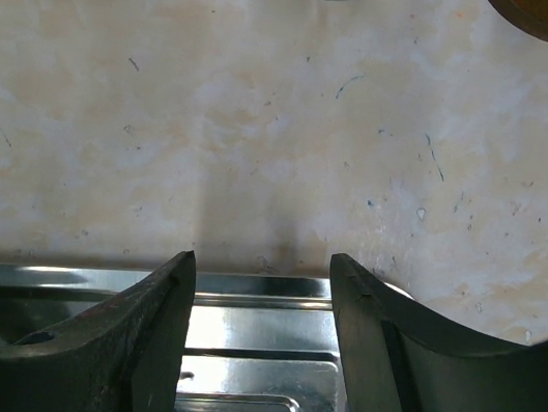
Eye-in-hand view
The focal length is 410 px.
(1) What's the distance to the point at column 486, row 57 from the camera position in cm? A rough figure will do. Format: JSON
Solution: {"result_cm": 20}
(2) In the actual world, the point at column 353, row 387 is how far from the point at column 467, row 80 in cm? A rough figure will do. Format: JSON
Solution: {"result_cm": 16}
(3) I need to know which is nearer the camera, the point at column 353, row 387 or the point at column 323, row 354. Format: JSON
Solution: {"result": "point at column 353, row 387"}
